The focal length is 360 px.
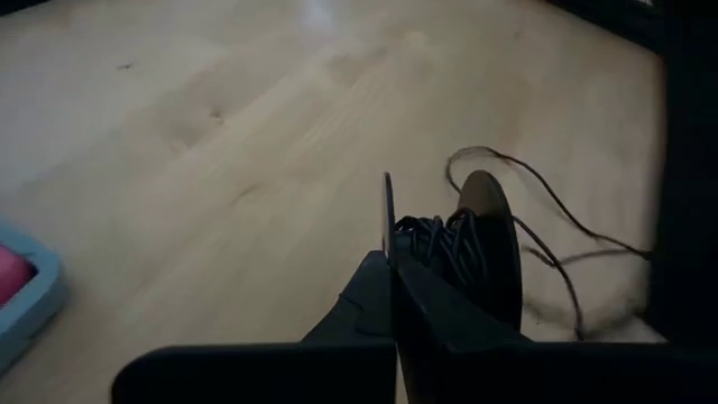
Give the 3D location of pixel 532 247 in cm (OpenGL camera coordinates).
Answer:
(10.7, -2.7, -22.6)

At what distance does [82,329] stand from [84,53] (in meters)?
0.19

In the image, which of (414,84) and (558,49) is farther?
(558,49)

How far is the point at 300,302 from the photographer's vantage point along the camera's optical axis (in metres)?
0.18

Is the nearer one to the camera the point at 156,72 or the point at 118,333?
the point at 118,333

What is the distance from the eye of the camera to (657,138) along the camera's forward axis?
0.33 meters

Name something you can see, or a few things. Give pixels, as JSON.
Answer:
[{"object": "wound wire", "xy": [442, 242]}]

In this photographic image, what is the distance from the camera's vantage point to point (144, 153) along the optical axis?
0.20m

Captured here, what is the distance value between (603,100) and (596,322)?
0.784 feet

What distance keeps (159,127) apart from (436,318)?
213 millimetres

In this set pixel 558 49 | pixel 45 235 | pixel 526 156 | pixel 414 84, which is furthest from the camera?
pixel 558 49

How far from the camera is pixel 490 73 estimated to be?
1.081ft

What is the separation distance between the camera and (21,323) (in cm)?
12.9

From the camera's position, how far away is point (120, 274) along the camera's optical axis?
0.544 ft

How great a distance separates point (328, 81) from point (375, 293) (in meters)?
0.23

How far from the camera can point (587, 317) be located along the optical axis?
20.5 cm

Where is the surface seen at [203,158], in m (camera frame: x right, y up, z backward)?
(-0.092, 0.027, -0.211)

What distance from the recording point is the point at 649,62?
41.4 centimetres
